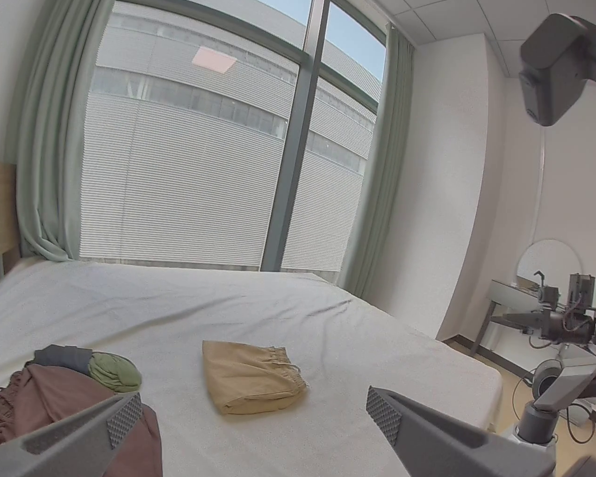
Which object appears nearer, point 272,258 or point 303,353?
point 303,353

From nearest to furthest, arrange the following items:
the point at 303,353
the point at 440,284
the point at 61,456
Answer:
the point at 61,456 < the point at 303,353 < the point at 440,284

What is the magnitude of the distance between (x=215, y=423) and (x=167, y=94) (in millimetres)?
1586

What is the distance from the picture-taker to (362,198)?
6.907 ft

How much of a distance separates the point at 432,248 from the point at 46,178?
2.624 meters

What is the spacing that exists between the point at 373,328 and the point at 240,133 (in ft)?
4.624

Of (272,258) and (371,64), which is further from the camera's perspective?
(371,64)

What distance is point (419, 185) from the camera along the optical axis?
84.24 inches

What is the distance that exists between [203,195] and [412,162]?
6.132 ft

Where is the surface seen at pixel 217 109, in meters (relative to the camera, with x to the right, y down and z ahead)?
(-0.477, -0.834, 1.404)

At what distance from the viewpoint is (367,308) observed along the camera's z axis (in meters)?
1.429

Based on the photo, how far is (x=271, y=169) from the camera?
5.714 ft

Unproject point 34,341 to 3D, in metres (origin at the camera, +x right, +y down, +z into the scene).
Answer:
(-0.653, 0.241, 0.344)

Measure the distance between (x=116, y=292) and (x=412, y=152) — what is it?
252.2 centimetres

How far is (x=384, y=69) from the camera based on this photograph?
2071 millimetres

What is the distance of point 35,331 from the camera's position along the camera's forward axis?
0.375 metres

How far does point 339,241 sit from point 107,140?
1873 millimetres

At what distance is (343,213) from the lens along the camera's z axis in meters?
2.142

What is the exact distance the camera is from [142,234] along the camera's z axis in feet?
4.055

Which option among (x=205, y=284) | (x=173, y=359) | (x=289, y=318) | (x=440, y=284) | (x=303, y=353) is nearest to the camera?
(x=173, y=359)

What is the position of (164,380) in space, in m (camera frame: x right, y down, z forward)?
(-0.300, 0.326, 0.442)

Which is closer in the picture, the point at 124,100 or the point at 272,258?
the point at 124,100

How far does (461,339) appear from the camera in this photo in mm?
2263
